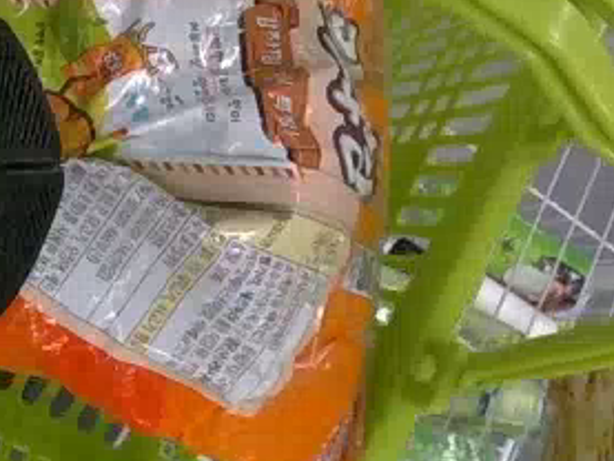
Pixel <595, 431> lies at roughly 462 mm from the camera.
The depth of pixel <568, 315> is 789 mm.
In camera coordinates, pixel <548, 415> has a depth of 503 mm.
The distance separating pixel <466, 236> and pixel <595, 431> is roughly 225 mm.
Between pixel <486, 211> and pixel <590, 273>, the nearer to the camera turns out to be pixel <486, 211>.
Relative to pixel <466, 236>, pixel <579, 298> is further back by 505 mm.
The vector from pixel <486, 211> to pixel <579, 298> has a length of 544 mm.
